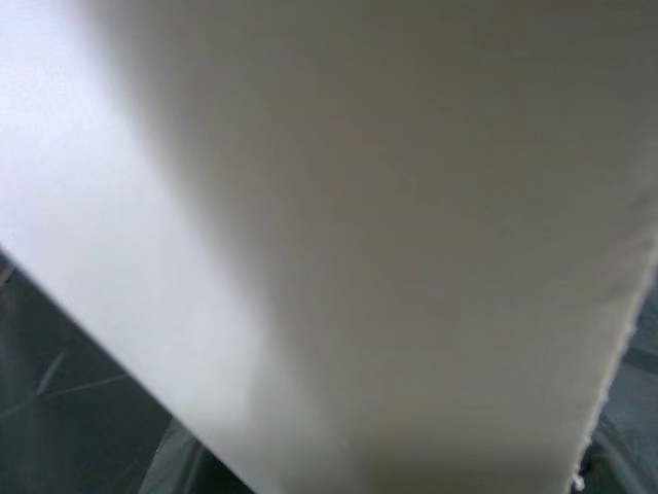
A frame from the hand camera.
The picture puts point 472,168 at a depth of 0.048 meters.
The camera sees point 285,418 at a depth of 0.068 meters.
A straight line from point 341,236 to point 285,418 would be 0.035 meters long.
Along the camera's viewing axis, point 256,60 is 0.041 meters out.
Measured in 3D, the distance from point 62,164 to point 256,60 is 0.020 meters.
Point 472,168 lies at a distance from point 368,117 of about 0.013 meters.
